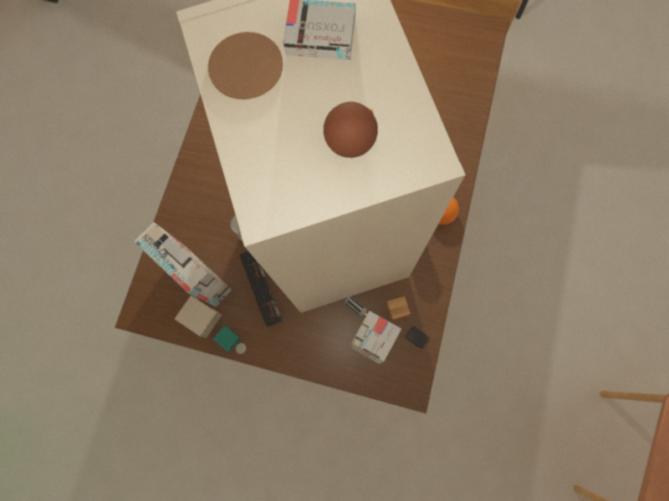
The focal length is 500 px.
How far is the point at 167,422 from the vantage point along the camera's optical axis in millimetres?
2034

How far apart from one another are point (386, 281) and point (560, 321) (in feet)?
3.968

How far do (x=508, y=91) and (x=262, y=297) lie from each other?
5.726 feet

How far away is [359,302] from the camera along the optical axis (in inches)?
48.29

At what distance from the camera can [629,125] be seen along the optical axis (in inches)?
89.67

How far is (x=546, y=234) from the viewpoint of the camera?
216.7 centimetres

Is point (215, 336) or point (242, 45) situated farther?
point (215, 336)

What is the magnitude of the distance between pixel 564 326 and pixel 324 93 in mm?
1795

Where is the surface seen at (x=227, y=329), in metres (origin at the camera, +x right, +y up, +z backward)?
(-0.260, -0.193, -1.209)

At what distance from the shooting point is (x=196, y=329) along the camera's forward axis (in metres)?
1.186

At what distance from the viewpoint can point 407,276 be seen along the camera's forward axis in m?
1.242

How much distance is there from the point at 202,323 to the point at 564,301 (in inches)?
61.94

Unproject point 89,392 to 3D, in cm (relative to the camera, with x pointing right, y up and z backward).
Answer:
(-103.0, -59.5, -207.7)

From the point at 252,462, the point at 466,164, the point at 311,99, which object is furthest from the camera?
the point at 252,462

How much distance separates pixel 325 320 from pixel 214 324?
27.7 centimetres

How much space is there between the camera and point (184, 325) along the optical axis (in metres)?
1.189

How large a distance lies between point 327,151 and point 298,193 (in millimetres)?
66

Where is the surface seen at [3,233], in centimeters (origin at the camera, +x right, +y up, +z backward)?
(-151.4, 7.8, -226.7)

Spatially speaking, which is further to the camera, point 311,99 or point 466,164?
point 466,164

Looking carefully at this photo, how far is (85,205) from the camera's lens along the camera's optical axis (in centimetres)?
228.5

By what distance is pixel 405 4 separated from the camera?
1.450m

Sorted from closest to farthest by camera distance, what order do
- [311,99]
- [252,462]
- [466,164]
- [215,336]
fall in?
1. [311,99]
2. [215,336]
3. [466,164]
4. [252,462]
